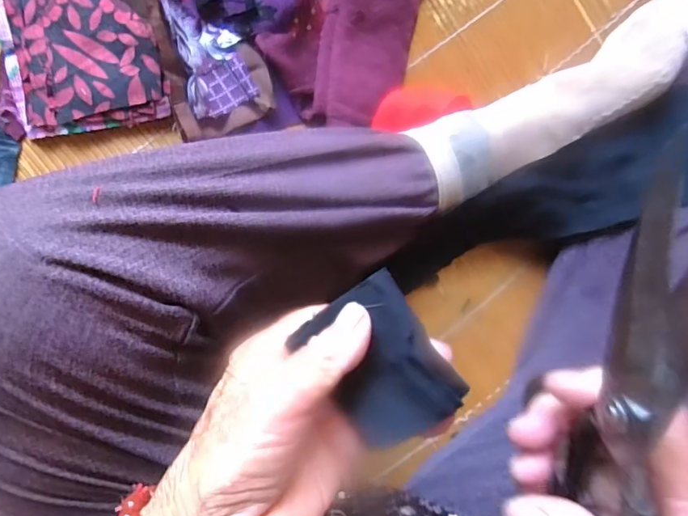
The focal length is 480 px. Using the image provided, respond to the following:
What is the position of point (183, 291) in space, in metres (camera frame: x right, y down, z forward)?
(-0.079, 0.016, 0.226)

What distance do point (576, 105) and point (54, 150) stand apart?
37.4 cm

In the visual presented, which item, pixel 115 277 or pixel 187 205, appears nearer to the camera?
pixel 115 277

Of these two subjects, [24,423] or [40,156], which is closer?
[24,423]

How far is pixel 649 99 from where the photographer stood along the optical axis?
0.361 m

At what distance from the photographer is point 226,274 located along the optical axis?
0.254m

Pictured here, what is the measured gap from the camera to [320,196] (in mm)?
282

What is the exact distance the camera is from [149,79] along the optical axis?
0.316 metres

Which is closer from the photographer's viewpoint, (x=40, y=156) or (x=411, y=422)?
(x=411, y=422)

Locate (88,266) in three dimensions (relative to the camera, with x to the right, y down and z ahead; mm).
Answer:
(-110, 3, 194)

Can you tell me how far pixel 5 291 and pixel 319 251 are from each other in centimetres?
16.4

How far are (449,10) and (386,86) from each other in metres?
0.084

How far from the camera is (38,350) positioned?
7.38 inches

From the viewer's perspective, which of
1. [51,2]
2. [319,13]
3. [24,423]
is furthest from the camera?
[319,13]

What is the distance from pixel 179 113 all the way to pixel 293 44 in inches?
4.04

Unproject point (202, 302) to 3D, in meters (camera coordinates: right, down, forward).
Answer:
(-0.073, 0.023, 0.238)

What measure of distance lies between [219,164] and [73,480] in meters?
0.176

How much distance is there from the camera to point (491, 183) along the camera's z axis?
35.8 centimetres

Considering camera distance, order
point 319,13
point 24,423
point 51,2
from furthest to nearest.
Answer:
point 319,13
point 51,2
point 24,423

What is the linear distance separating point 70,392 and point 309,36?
0.951ft

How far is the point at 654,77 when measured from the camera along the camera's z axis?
0.356 metres

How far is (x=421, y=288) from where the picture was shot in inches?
15.70

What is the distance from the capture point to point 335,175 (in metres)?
0.290
